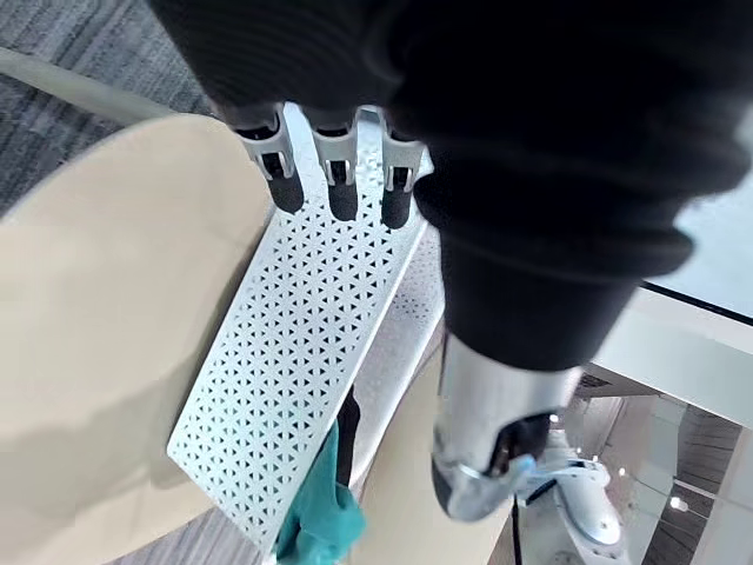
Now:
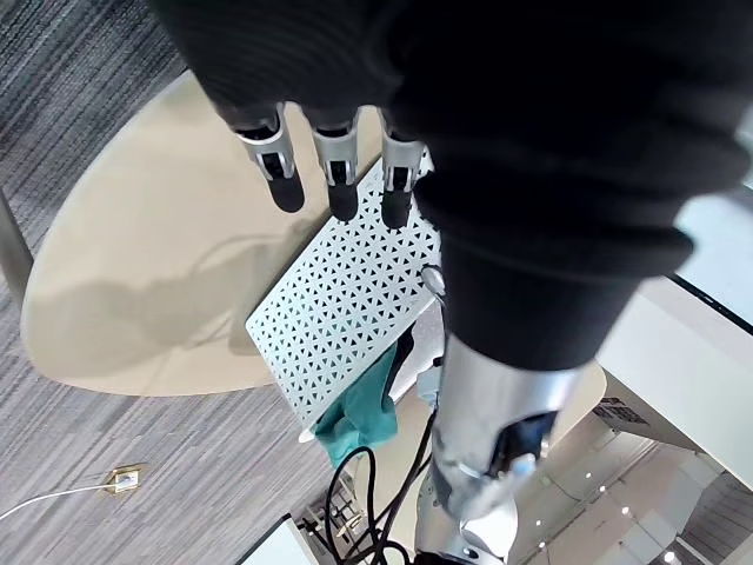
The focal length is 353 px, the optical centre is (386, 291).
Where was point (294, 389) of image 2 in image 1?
[240, 510]
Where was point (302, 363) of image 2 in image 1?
[242, 477]
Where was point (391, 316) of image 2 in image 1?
[325, 394]
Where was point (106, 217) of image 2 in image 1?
out of view
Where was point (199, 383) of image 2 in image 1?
[130, 539]
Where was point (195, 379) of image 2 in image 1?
[124, 537]
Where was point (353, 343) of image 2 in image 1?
[290, 436]
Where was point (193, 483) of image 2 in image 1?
out of view
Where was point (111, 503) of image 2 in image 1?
out of view
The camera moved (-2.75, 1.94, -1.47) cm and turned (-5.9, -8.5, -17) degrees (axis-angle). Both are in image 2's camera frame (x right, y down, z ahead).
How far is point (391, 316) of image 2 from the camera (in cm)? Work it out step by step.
In image 1: (325, 394)
Lens distortion: small
With the camera's turn undone = (325, 394) rotated by (5.9, 8.5, 17) degrees = (357, 341)
Parallax in x = 357 - 391 = -34 px
Pixels from centre = 357 - 386 = -29 px
Depth = (focal length * move right - pixels from centre * move ahead) / parallax = (353 * (-2.75) - (-29) * (-1.47)) / (-34) = (-970.75 - 42.63) / (-34) = -1013.38 / (-34) = 29.8 cm
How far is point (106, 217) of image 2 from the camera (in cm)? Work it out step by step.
In image 1: out of view, so can't triangulate
Depth: about 21.7 cm
